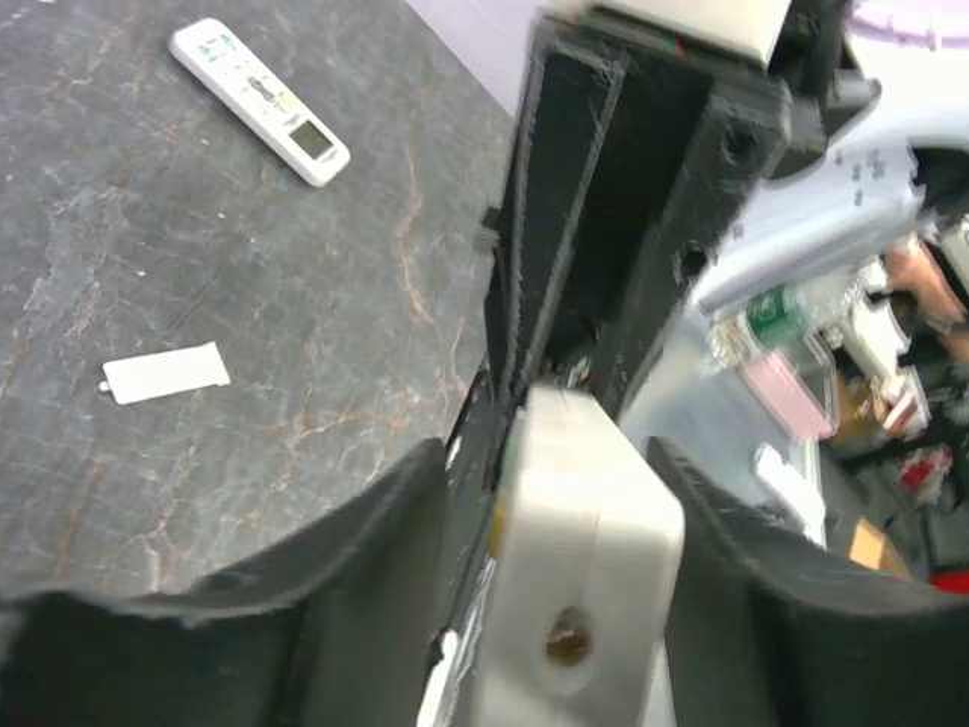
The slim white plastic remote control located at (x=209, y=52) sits 446 mm from the gripper's fingertips.
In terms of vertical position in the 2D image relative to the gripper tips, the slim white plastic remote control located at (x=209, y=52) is further up.
